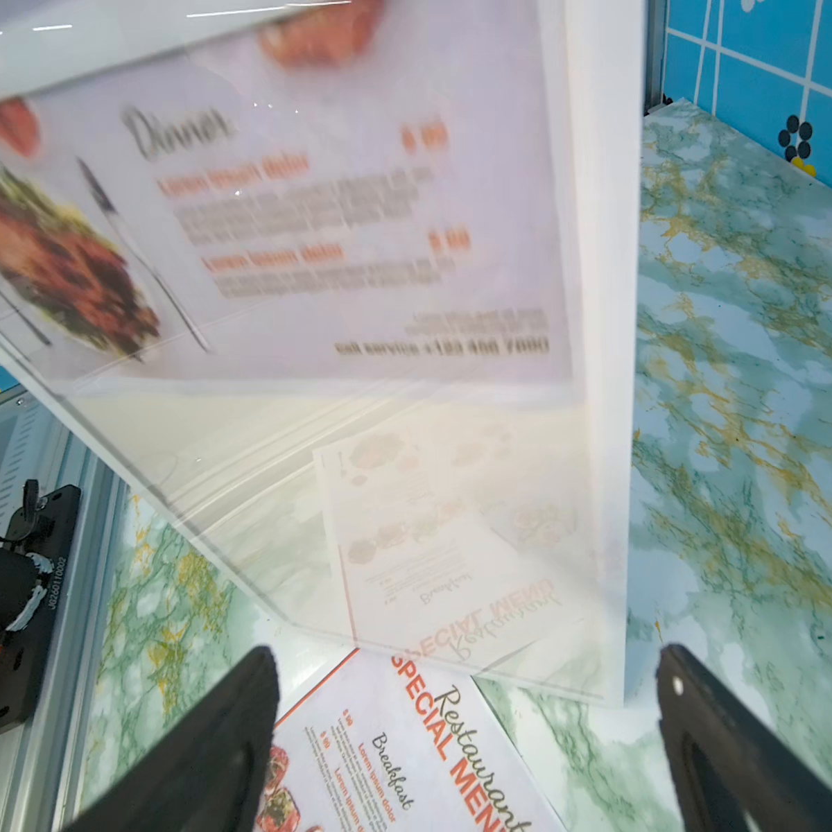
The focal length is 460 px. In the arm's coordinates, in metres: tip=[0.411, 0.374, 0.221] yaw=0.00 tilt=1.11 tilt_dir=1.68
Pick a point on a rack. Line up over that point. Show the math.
Rack: at (209, 462)
Where the gripper would land: (537, 735)
Offset right in the picture ≈ -0.108 m
Offset up in the picture ≈ 0.076 m
Picture right, in the arm's axes = (cos(yaw), sin(yaw)) = (cos(0.00), sin(0.00)) = (1.000, 0.000)
Picture up, in the arm's axes = (-sin(yaw), cos(yaw)) = (0.000, 1.000)
Move = offset right × picture right + offset up × picture up = -0.108 × (1.000, 0.000) + 0.076 × (0.000, 1.000) = (-0.108, 0.076) m
New position = tip + move = (0.411, 0.374) + (-0.108, 0.076) = (0.303, 0.450) m
Distance to move = √((-0.108)² + 0.076²) = 0.132 m
Lined up before moving (within 0.02 m)? 0.132 ≥ 0.02, so no
